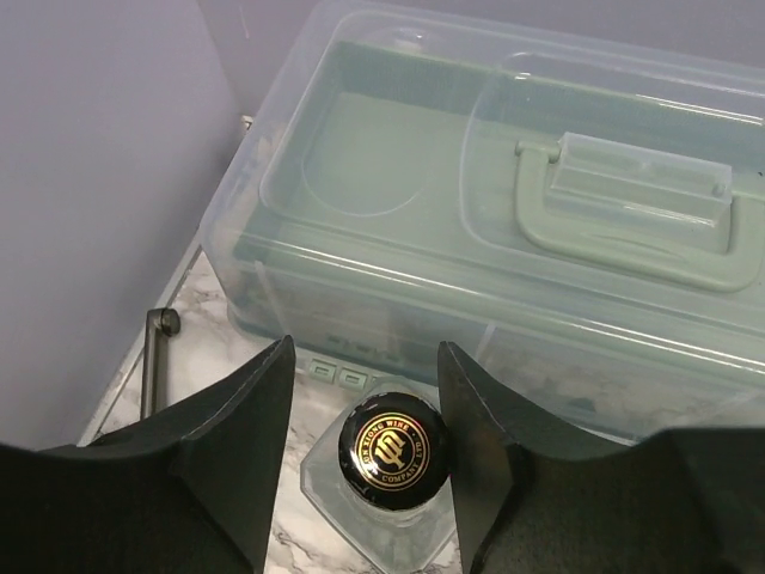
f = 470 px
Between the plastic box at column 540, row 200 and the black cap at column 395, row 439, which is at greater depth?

The plastic box.

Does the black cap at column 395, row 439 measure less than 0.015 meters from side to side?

No.

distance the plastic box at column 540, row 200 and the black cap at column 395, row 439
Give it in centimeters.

~15.2 centimeters.

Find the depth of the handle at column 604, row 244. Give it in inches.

~8.4 inches.

